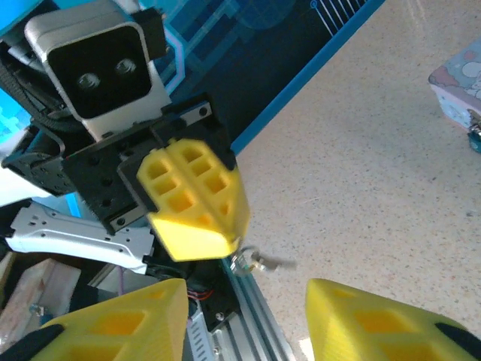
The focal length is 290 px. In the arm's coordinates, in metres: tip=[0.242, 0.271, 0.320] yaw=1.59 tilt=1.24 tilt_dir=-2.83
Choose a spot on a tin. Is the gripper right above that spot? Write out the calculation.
Tin: at (460, 93)
Going straight down, the gripper lands: below the image
Error right in the image: about 0.125 m
Error up in the image: about 0.259 m
Image right, in the arm's axes = (cos(yaw), sin(yaw)) = (cos(1.59), sin(1.59)) = (-0.019, 1.000)
Image up, in the arm's axes = (-sin(yaw), cos(yaw)) = (-1.000, -0.019)
Move = error right * image right + error up * image up = 0.125 * (-0.019, 1.000) + 0.259 * (-1.000, -0.019) = (-0.261, 0.120) m
Target = tip + move = (0.242, 0.271) + (-0.261, 0.120) = (-0.019, 0.391) m
Length of the move = sqrt((-0.261)^2 + 0.120^2) = 0.287 m
Lined up (within 0.02 m)? 0.287 >= 0.02, so no
